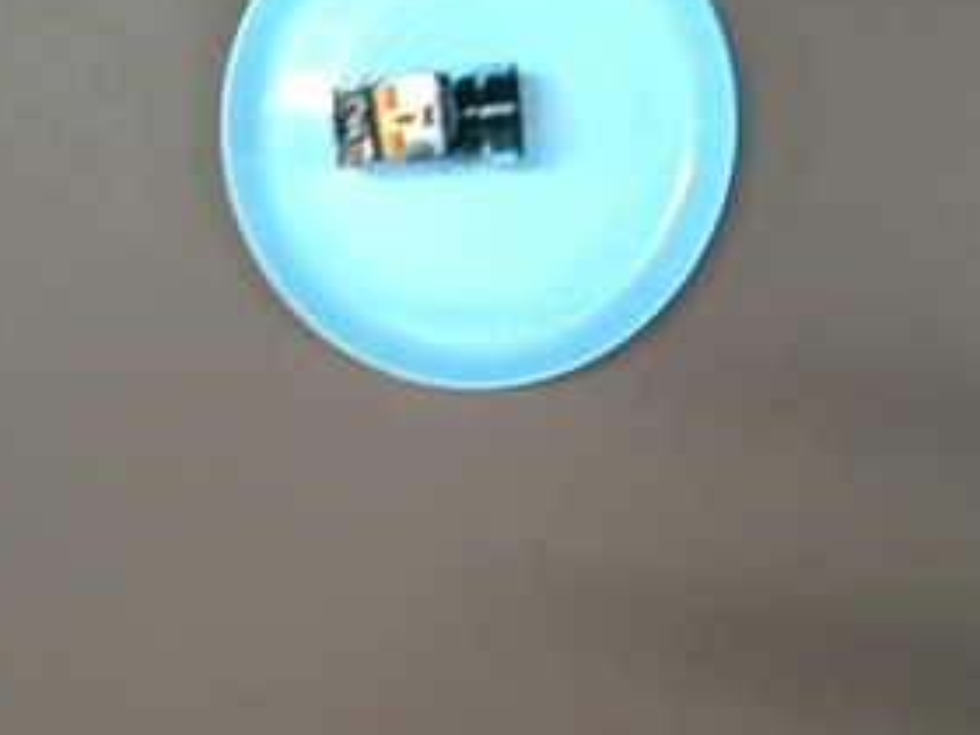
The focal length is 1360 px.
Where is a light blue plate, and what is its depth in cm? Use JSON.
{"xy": [474, 274], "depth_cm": 51.3}
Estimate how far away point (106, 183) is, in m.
0.52
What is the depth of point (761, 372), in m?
0.52
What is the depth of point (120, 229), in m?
0.52
